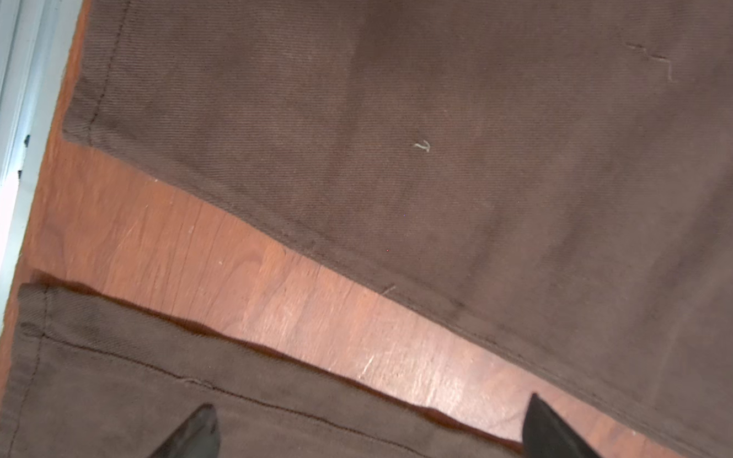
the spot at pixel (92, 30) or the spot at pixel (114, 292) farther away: The spot at pixel (114, 292).
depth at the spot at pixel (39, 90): 8.2 inches.
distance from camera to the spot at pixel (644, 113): 7.1 inches.
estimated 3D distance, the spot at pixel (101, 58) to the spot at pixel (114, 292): 4.6 inches.
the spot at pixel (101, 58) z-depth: 7.2 inches.
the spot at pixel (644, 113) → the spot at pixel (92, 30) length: 10.9 inches.
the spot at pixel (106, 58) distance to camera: 7.2 inches.
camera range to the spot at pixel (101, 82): 7.3 inches.
